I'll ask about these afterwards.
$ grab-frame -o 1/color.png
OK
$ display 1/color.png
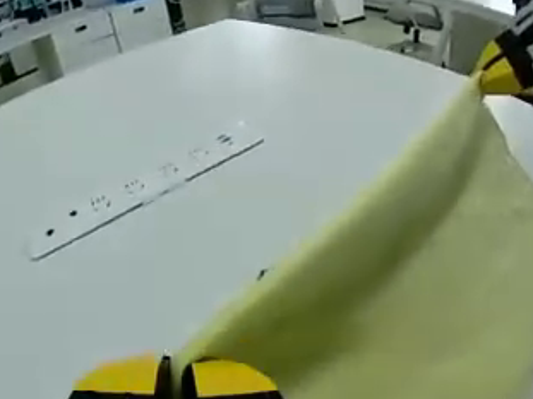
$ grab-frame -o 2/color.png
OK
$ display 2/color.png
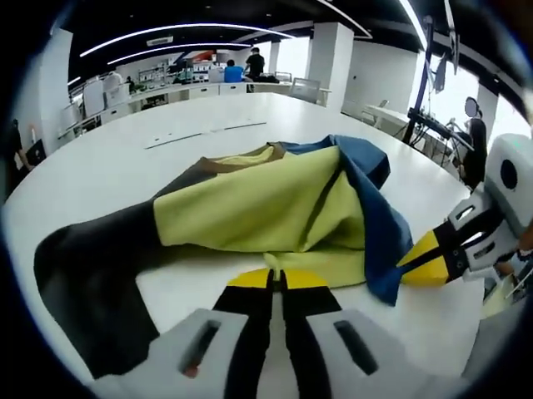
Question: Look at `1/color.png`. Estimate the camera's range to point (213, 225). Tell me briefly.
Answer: Approximately 0.329 meters.

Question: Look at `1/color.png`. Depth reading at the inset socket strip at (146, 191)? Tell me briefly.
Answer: 0.372 meters from the camera.

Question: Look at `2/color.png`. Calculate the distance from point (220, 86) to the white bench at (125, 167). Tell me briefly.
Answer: Looks like 2.201 meters.

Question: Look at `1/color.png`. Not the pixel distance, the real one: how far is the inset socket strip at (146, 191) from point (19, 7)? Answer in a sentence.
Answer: They're about 5.833 meters apart.

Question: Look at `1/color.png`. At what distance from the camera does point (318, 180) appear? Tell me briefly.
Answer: 0.375 meters or so.

